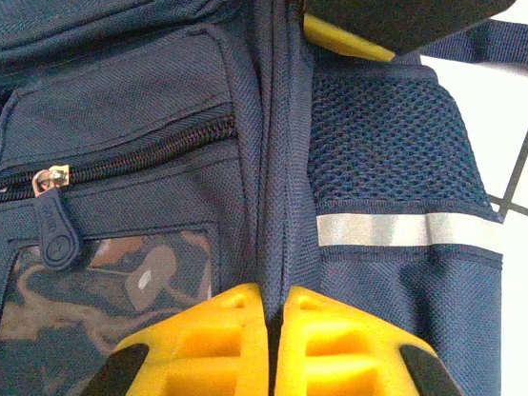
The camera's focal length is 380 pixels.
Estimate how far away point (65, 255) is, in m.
0.14
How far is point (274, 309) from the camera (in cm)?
7.9
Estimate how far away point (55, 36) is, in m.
0.15
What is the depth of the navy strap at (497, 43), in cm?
19.5
